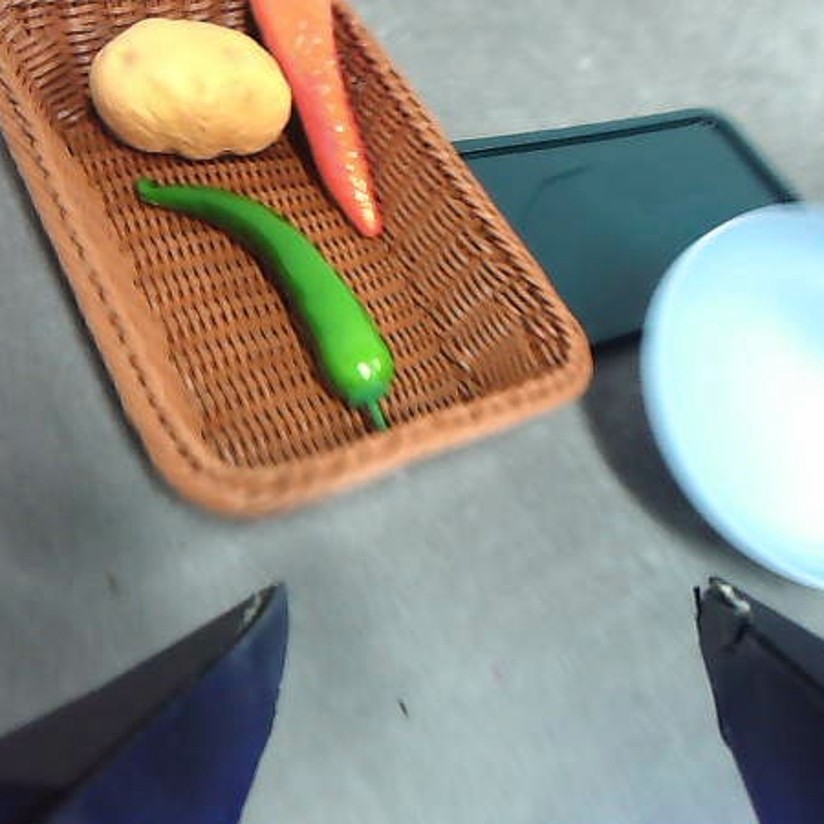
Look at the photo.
[INFO] L/R offset from the gripper to the wicker basket @ 173,422: left: 11.4 centimeters
[INFO] L/R offset from the gripper to the pepper @ 293,279: left: 9.2 centimeters
[INFO] fingertips to the wicker basket @ 173,422 along approach axis: 16.2 centimeters
[INFO] the pepper @ 293,279 vertical displacement from TCP boresight, wrist camera: up: 0.8 centimeters
[INFO] end effector to the pepper @ 293,279 axial: 26.5 centimeters
